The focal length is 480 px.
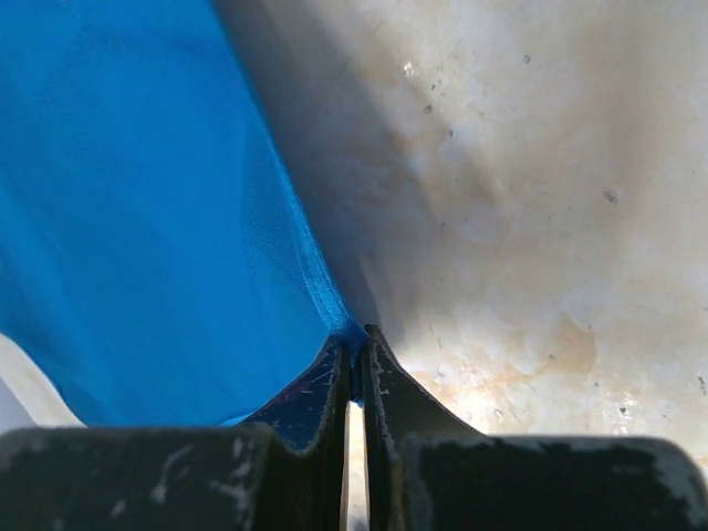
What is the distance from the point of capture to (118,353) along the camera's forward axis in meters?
0.31

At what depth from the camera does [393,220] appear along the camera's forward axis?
0.475 feet

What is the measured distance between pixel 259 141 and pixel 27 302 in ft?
0.96

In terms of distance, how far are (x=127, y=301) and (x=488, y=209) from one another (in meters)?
0.22

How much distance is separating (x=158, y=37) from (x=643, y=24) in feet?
0.46

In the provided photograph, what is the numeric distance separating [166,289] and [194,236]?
0.05 metres

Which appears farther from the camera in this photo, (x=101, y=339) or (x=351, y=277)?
(x=101, y=339)

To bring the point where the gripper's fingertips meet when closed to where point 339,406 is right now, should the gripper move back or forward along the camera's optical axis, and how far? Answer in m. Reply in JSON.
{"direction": "back", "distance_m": 0.064}

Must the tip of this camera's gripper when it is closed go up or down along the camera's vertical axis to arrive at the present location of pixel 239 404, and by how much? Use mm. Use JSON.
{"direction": "down", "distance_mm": 51}

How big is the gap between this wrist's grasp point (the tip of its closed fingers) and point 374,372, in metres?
0.05

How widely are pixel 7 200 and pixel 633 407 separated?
333 millimetres

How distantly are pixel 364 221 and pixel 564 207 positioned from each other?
6.1 centimetres

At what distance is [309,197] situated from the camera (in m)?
0.16

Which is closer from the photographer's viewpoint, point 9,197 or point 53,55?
point 53,55

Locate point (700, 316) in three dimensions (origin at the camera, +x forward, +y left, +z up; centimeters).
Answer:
(10.8, -8.2, -1.2)

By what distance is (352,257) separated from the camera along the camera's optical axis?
16.2 centimetres

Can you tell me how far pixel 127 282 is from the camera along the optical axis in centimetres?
25.7

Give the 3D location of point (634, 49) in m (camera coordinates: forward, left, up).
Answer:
(0.091, -0.055, 0.042)

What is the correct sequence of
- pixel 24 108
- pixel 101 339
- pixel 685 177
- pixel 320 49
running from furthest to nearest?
1. pixel 101 339
2. pixel 24 108
3. pixel 320 49
4. pixel 685 177

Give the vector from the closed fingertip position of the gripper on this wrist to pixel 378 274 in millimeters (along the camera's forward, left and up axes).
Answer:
(11, -7, 18)

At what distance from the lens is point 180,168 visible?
0.605 ft

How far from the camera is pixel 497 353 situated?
149 millimetres

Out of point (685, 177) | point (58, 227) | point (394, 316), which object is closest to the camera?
point (685, 177)

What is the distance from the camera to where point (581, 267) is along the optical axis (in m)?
0.12

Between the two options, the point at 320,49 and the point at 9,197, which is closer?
the point at 320,49

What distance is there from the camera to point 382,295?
0.16m

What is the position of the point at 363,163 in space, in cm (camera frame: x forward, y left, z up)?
(14.1, -0.3, 3.0)
